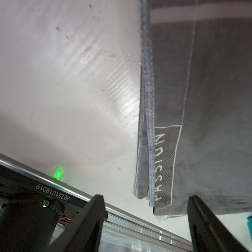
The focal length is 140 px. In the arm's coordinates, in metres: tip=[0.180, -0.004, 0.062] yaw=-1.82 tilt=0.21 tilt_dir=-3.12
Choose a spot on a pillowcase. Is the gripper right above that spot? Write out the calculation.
Pillowcase: pixel (249, 109)
Spot straight below the gripper: (141, 144)
Offset right in the picture ≈ 0.079 m
Offset up in the picture ≈ 0.043 m
Picture right, in the arm's axes = (cos(yaw), sin(yaw)) = (cos(-1.82), sin(-1.82)) = (-0.247, -0.969)
Picture up, in the arm's axes = (-sin(yaw), cos(yaw)) = (0.969, -0.247)
Move = offset right · picture right + offset up · picture up = 0.079 · (-0.247, -0.969) + 0.043 · (0.969, -0.247) = (0.022, -0.087) m
Target = tip + move = (0.180, -0.004) + (0.022, -0.087) = (0.202, -0.091) m
Length of the move = √(0.022² + (-0.087)²) = 0.090 m
Lined up (within 0.02 m)? 0.090 ≥ 0.02, so no
